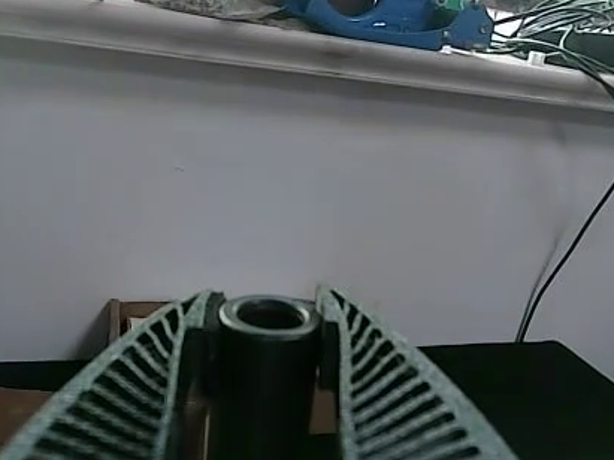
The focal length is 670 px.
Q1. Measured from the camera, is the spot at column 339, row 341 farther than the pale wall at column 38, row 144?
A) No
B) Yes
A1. A)

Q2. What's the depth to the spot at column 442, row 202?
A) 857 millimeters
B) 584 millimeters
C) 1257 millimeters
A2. B)

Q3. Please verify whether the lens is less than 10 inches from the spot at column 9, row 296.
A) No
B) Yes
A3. A)

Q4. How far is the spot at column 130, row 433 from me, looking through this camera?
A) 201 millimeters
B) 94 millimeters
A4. B)

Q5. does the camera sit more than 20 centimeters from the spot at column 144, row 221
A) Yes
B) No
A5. A)

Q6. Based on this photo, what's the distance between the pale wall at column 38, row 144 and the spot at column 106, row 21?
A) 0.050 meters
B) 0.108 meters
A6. B)

